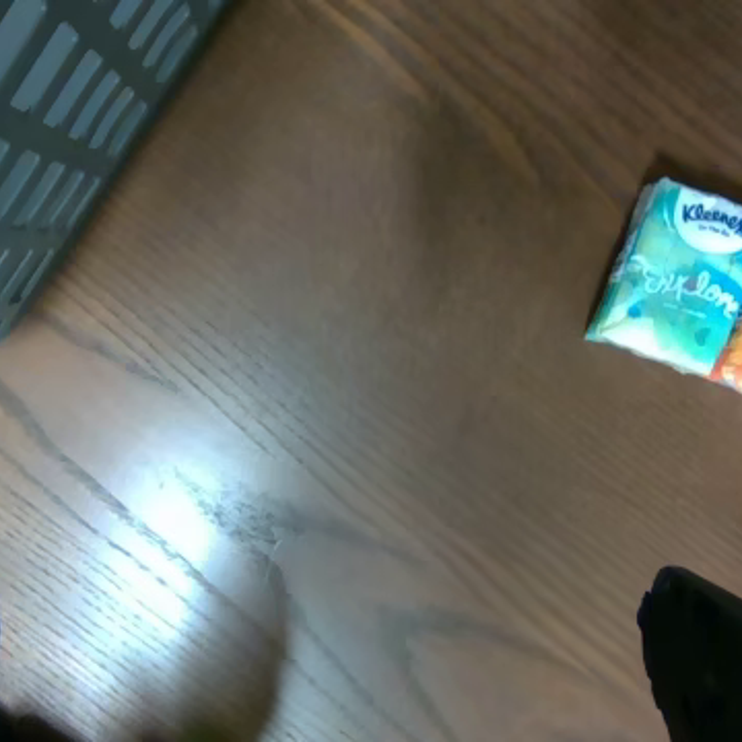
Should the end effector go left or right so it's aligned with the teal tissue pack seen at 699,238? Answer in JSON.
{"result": "right"}
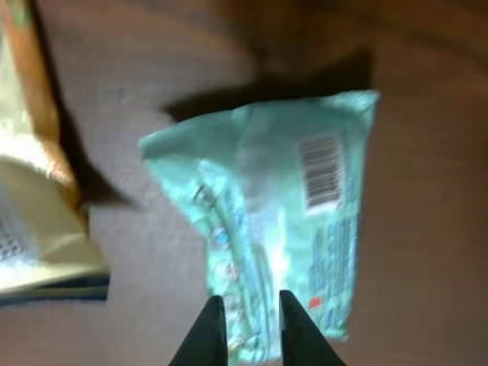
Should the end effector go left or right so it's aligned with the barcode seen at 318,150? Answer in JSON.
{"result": "right"}
